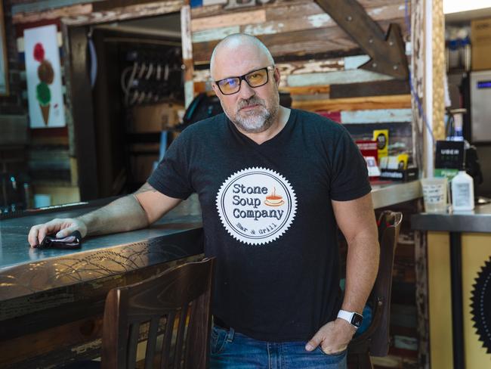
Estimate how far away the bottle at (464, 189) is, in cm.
314.5
